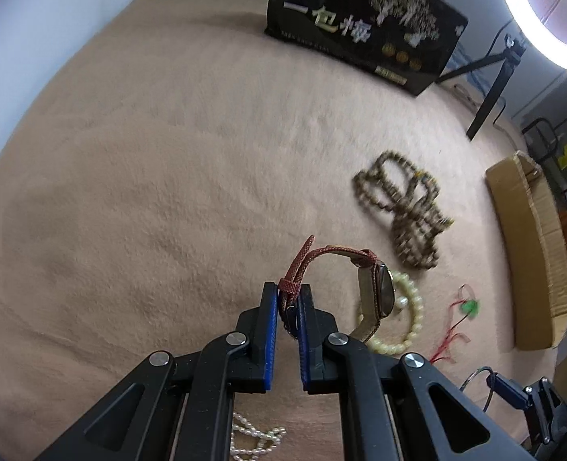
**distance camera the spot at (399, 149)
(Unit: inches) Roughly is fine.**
It's 9 in away.

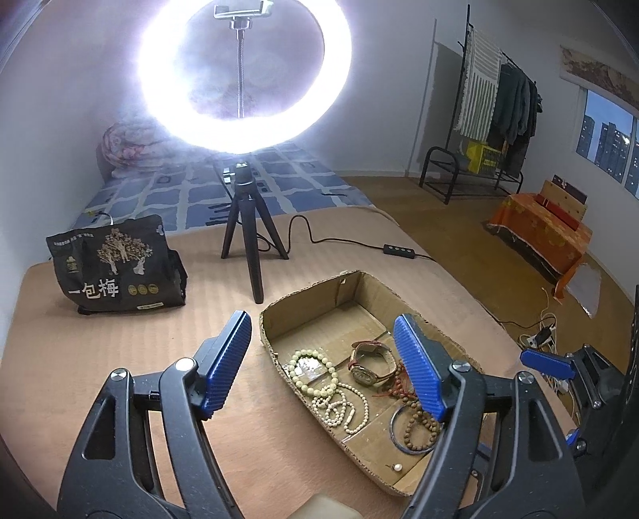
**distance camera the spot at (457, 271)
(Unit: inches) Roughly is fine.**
It's 41 in away.

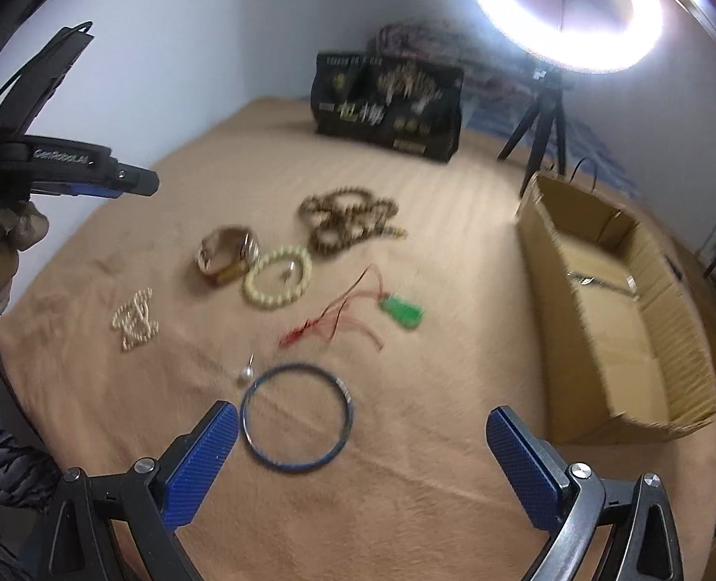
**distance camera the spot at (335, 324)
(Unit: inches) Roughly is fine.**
It's 8 in away.

